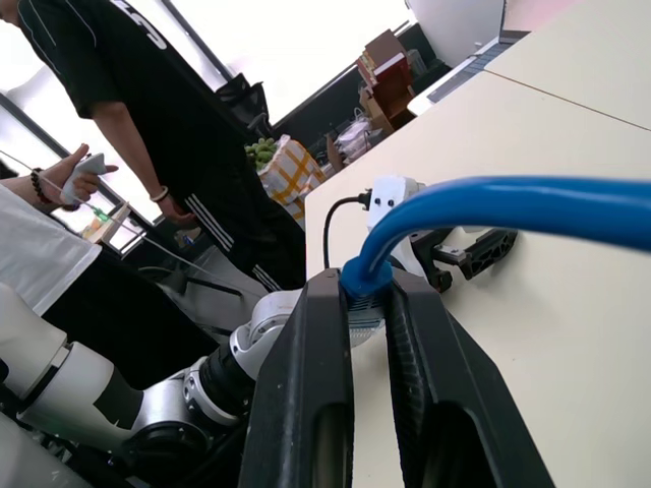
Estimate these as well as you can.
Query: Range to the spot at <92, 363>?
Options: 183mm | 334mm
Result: 334mm
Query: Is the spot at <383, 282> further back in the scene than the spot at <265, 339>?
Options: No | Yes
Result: No
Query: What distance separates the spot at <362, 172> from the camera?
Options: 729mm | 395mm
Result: 729mm
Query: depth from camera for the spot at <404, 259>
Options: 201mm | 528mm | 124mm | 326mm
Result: 326mm
